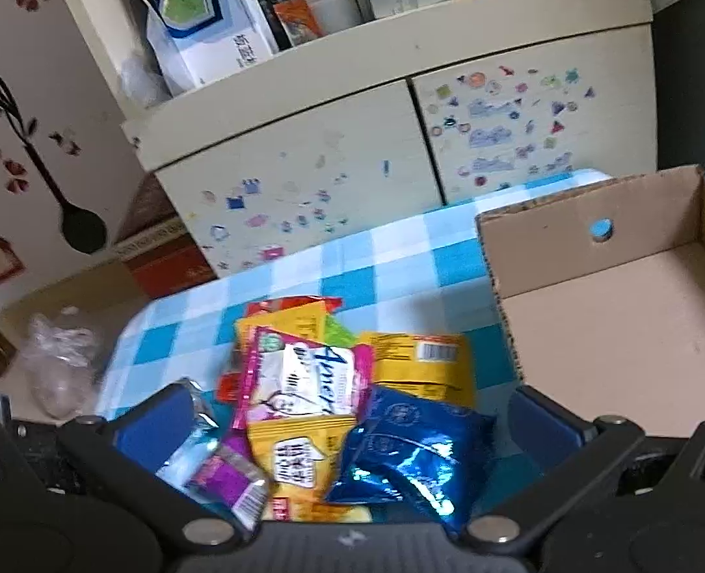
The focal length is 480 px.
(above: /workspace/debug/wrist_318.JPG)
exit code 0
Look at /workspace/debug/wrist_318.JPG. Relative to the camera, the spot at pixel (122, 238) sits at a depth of 70.2 centimetres.
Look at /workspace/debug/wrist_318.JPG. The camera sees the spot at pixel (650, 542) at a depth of 4.8 centimetres.
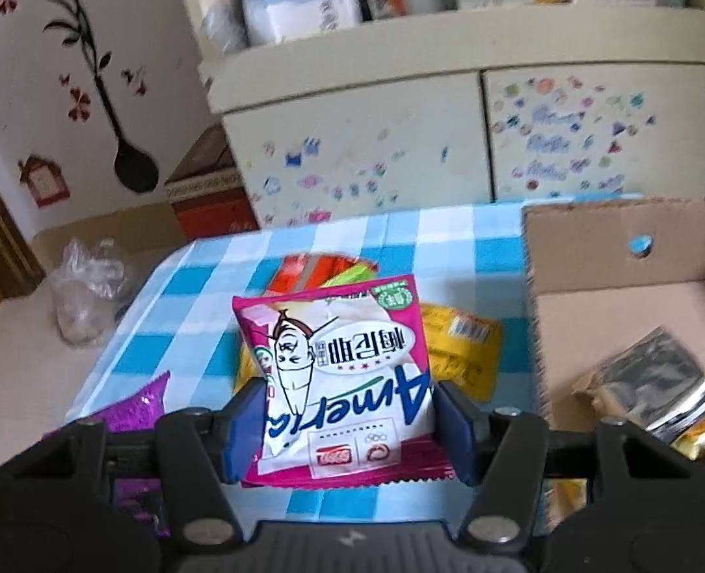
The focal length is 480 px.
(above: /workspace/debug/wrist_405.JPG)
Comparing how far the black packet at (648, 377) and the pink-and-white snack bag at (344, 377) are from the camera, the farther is the black packet.
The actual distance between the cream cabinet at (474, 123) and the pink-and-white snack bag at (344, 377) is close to 37.9 centimetres.
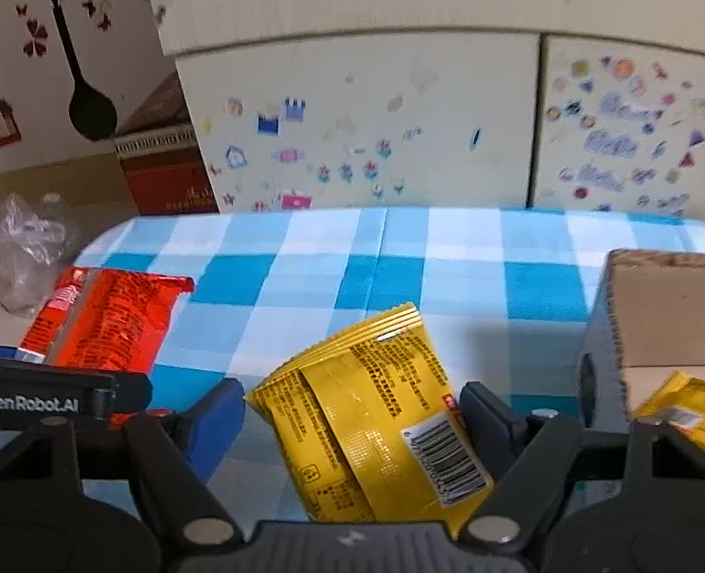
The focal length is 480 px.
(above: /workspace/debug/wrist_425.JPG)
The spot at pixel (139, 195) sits 61.7 centimetres from the camera.
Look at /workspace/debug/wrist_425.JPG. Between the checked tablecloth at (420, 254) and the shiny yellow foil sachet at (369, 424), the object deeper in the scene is the checked tablecloth.
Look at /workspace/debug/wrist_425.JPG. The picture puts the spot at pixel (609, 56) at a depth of 27.3 centimetres.
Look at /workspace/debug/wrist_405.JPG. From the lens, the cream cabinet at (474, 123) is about 44.4 centimetres away.
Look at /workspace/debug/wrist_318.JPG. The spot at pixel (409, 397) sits 28.6 centimetres from the camera.
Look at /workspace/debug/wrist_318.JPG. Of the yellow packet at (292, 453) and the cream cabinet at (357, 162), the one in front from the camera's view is the yellow packet.
